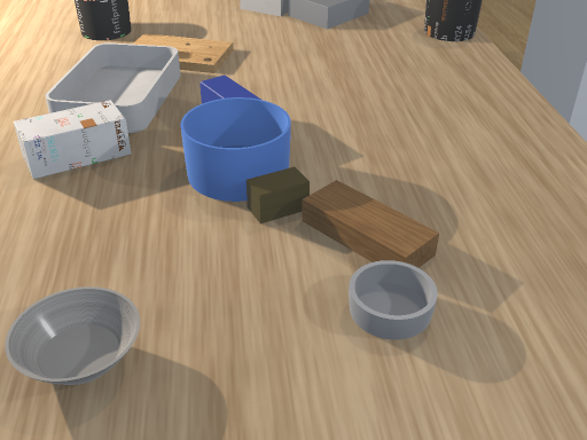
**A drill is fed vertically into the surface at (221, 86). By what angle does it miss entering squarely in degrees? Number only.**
0

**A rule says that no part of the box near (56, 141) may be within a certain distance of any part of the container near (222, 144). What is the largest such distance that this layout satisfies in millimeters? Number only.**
64

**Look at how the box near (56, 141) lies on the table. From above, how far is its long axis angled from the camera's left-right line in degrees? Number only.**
29

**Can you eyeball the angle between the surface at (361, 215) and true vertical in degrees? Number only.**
90

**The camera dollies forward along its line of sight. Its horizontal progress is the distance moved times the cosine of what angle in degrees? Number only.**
36

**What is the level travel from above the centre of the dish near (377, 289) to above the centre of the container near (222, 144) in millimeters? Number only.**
225

